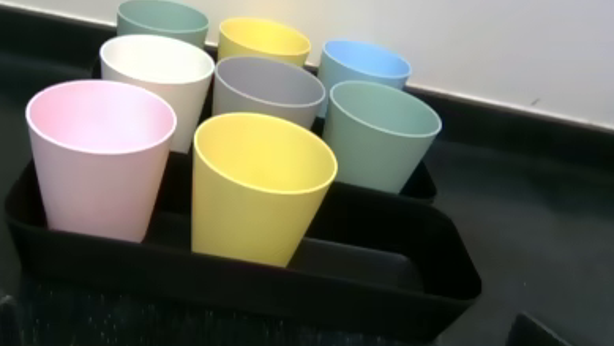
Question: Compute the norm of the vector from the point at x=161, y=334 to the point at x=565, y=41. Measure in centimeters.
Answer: approx. 49.8 cm

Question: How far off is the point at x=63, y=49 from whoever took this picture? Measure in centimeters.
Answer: approx. 48.3 cm

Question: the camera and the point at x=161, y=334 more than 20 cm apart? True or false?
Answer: true

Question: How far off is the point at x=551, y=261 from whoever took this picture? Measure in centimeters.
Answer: approx. 41.7 cm

